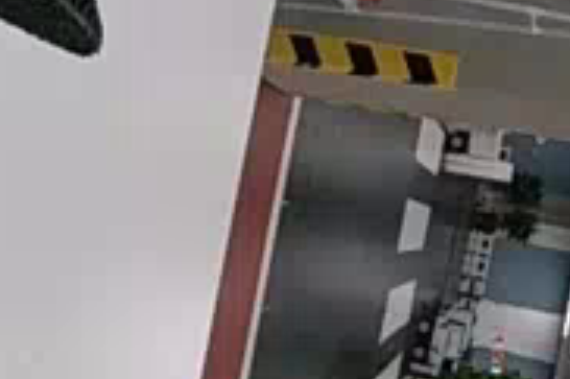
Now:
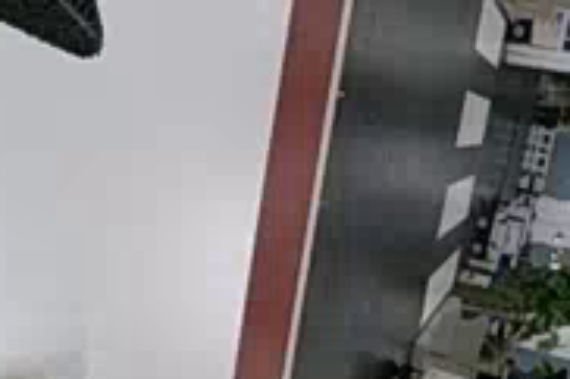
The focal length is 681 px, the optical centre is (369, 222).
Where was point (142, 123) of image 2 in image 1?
[114, 261]
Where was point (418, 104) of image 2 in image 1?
[360, 211]
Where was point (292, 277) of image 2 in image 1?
out of view
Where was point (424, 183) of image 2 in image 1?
[366, 287]
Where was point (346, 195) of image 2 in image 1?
[288, 301]
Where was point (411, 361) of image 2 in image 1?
out of view
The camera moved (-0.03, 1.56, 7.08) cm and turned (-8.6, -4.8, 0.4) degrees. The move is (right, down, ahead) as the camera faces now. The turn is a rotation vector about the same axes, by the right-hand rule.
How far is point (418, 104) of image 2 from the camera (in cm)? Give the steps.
Match in image 1: (360, 211)
Lens distortion: small
With the camera's turn undone = (360, 211) rotated by (8.6, 4.8, -0.4) degrees = (417, 107)
Disparity in y = 107 - 104 = 3 px, too small to triangulate
Depth ~ 493.0 cm
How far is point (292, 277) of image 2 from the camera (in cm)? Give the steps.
Match in image 1: out of view, so can't triangulate
Depth ~ 332.0 cm
